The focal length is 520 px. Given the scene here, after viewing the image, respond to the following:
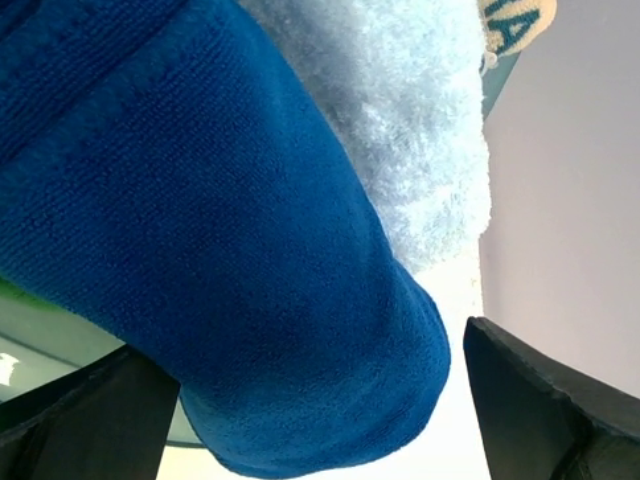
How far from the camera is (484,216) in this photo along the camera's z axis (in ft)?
0.723

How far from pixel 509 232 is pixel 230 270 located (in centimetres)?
40.8

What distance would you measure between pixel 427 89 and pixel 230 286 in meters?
0.086

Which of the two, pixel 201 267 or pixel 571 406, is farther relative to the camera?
pixel 201 267

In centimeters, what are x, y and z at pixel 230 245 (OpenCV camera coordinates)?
(-1.9, 0.1, 11.2)

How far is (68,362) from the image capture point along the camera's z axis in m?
0.170

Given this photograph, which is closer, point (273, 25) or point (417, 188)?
point (273, 25)

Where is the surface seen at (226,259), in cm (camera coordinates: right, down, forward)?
(-2.0, 0.4, 11.3)

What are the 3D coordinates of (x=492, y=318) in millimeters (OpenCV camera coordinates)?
(187, 85, 547)

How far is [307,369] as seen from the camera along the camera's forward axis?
136 mm

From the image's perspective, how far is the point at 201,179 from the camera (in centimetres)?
10.3

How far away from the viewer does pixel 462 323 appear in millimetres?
504

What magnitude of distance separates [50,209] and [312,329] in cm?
6.5

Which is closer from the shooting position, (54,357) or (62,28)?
(62,28)

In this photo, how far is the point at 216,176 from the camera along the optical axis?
0.104 m

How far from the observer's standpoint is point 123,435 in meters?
0.109

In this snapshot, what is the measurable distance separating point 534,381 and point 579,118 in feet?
1.111

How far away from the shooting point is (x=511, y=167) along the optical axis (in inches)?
17.14

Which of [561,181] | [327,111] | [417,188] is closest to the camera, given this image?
[327,111]

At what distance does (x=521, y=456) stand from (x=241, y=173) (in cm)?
8.1

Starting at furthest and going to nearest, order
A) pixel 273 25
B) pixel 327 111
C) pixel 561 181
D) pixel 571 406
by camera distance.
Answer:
pixel 561 181 → pixel 327 111 → pixel 273 25 → pixel 571 406

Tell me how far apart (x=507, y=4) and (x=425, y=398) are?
0.202m

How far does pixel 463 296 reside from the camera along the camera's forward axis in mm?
494
